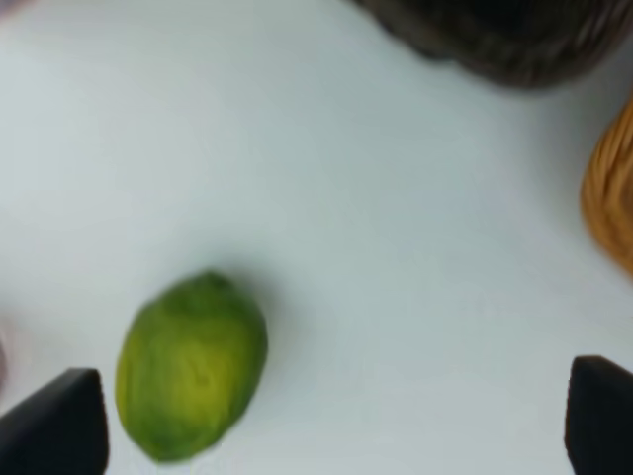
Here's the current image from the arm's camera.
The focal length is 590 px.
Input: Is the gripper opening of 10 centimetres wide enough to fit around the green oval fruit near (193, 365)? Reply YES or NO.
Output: YES.
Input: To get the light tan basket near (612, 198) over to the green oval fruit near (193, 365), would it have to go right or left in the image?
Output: Left.
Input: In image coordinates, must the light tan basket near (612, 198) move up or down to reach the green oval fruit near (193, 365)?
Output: Down.
